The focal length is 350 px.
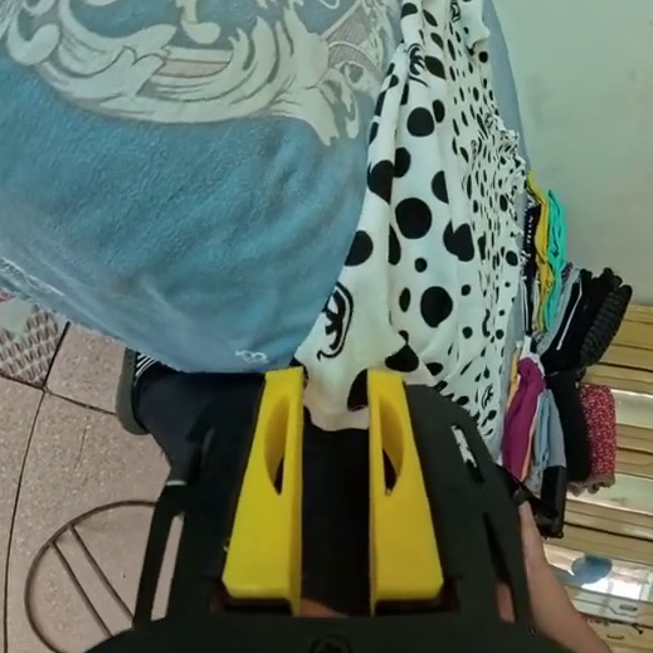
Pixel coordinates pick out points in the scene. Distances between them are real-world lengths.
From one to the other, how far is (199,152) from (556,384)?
5.631 ft

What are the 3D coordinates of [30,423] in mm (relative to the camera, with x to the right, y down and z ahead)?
(-627, 175, 567)

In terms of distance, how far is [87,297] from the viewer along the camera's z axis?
225 millimetres

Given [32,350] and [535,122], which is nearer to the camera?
[32,350]

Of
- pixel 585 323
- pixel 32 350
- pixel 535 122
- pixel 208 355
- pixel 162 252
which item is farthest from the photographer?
pixel 585 323

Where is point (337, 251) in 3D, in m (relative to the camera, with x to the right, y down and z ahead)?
(0.007, -0.045, 0.208)

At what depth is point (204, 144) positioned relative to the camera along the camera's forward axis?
0.14 m

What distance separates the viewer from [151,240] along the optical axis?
6.04 inches

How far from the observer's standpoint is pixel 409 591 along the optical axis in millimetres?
54

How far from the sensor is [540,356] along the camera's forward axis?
143.5 centimetres

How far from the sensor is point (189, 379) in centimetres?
51.3

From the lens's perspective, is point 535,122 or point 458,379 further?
point 535,122

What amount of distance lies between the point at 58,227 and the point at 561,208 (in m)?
1.51

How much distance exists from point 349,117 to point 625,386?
2174 millimetres

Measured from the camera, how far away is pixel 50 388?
610 millimetres

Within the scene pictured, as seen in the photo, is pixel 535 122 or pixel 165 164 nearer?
pixel 165 164

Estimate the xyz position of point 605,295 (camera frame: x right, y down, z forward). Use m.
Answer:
(1.266, -0.194, 1.317)

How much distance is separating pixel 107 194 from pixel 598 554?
2.28m

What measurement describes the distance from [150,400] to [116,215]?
0.52 metres

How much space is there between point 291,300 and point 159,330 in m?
0.13

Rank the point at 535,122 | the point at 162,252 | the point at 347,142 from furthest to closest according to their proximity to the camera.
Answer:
the point at 535,122
the point at 347,142
the point at 162,252

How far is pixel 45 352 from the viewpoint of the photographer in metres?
0.60

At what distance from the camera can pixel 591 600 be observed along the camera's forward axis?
45.25 inches
